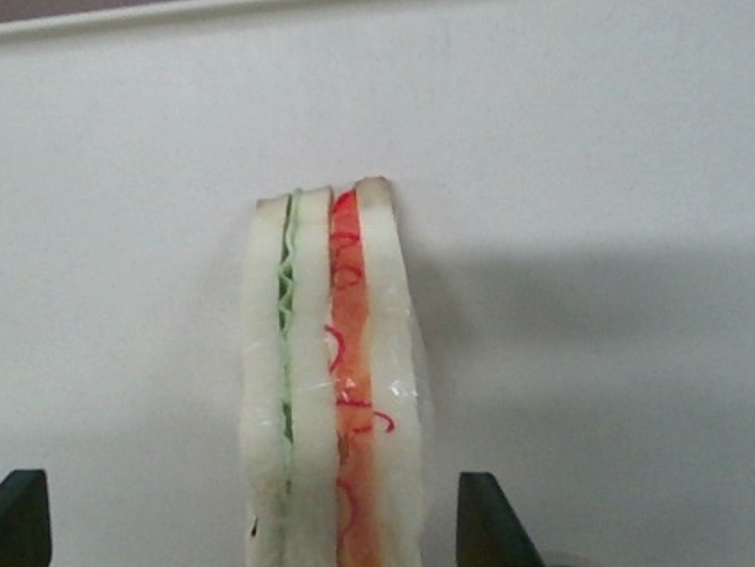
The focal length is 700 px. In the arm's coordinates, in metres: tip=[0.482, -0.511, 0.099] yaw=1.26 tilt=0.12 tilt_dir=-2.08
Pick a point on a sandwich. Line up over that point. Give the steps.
Sandwich: at (331, 431)
Spot straight below the gripper: (273, 446)
Offset right in the image ~ 0.015 m
Offset up in the image ~ 0.004 m
Image right, in the arm's axes = (cos(yaw), sin(yaw)) = (cos(1.26), sin(1.26)) = (0.306, 0.952)
Image up, in the arm's axes = (-sin(yaw), cos(yaw)) = (-0.952, 0.306)
Move = offset right * image right + offset up * image up = 0.015 * (0.306, 0.952) + 0.004 * (-0.952, 0.306) = (0.001, 0.016) m
Target = tip + move = (0.482, -0.511) + (0.001, 0.016) = (0.483, -0.495) m
Distance to move = sqrt(0.001**2 + 0.016**2) = 0.016 m
Lined up before moving (within 0.02 m)? 0.016 < 0.02, so yes
